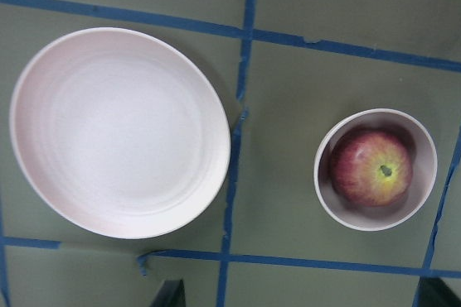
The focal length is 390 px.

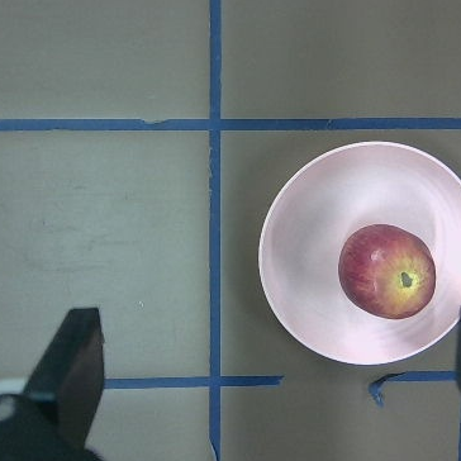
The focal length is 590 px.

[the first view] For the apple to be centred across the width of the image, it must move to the left.
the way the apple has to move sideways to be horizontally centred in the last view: left.
